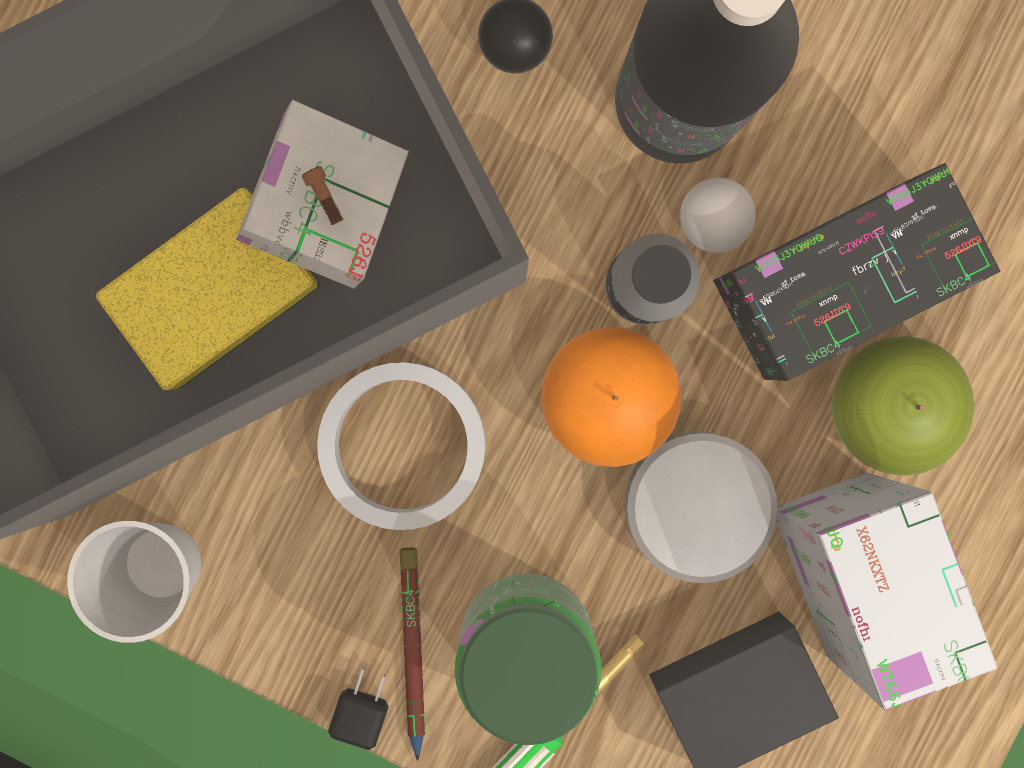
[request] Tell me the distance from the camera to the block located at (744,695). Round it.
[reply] Approx. 93 centimetres
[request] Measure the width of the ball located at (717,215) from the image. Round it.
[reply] Approx. 4 centimetres
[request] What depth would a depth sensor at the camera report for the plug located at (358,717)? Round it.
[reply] Approx. 96 centimetres
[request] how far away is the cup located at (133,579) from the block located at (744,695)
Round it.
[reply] Approx. 36 centimetres
